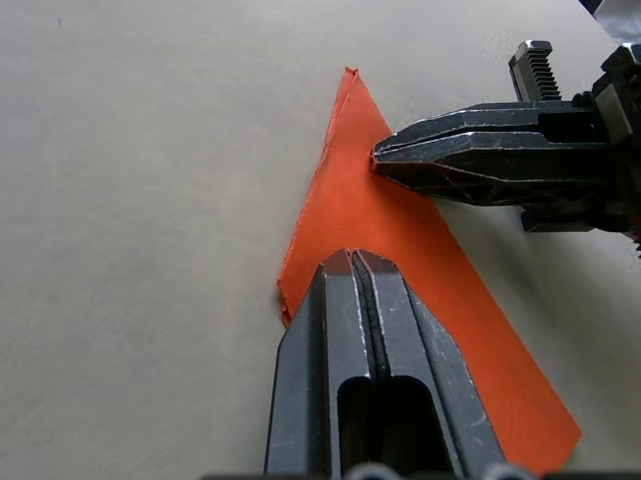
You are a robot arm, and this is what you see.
[request] Which object lies further away from the lens, the spot at (94, 220) or the spot at (463, 151)?
[reply] spot at (463, 151)
[request] Based on this photo, what's the distance between the spot at (94, 220) and the spot at (89, 341), in centimetres? A rough figure will do. Number only.
[reply] 3
[request] How far apart, point to point, are the spot at (463, 151) and the spot at (92, 26), in centimetres? A rough figure will do. Number only.
[reply] 12
